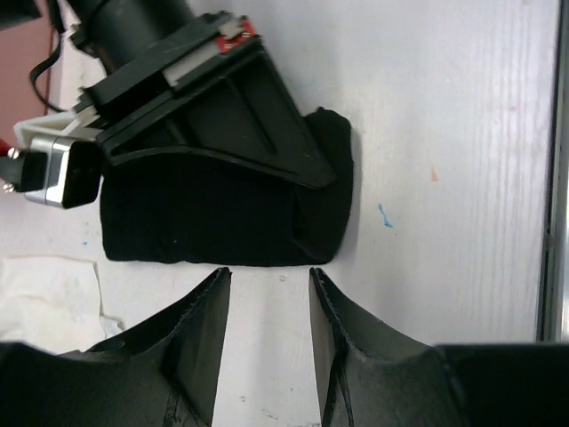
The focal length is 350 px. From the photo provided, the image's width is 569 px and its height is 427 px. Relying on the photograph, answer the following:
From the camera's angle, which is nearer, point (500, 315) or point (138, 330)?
point (138, 330)

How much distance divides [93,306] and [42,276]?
75 millimetres

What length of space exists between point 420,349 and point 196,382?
0.055 metres

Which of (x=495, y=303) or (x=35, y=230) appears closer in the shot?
(x=495, y=303)

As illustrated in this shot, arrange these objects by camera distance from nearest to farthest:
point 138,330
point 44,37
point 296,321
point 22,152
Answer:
1. point 138,330
2. point 22,152
3. point 296,321
4. point 44,37

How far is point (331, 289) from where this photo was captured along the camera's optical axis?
0.117 metres

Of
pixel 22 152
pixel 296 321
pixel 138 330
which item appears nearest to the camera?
pixel 138 330

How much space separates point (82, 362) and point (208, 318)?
0.061m

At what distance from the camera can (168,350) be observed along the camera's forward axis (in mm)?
69

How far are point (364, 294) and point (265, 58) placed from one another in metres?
0.146

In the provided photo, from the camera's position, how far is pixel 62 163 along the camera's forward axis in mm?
188

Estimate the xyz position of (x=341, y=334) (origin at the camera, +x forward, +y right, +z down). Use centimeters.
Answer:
(8.1, 1.2, 2.8)

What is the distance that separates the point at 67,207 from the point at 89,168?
0.085 feet

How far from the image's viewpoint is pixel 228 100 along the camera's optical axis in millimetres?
185

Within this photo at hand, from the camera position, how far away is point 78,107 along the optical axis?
6.43 inches

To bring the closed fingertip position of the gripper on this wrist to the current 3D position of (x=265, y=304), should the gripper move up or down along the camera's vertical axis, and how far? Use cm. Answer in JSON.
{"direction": "down", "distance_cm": 3.7}

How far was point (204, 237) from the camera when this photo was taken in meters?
0.245

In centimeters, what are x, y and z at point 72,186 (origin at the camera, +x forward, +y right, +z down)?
(19.7, -12.5, -1.7)

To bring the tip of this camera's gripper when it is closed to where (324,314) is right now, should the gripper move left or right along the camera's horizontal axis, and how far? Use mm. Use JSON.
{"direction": "right", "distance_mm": 17}

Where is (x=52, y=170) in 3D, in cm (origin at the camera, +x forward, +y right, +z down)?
(18.9, -13.1, -2.5)

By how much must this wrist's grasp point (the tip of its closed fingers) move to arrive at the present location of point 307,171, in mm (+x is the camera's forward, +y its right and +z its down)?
(51, 18, -50)

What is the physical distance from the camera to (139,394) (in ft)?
0.175

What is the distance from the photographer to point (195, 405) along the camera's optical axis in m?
0.086

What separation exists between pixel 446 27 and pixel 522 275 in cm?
14.8

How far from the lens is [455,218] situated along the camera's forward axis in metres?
0.196

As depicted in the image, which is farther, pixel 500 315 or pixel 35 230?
pixel 35 230

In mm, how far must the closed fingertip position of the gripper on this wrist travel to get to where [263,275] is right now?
96
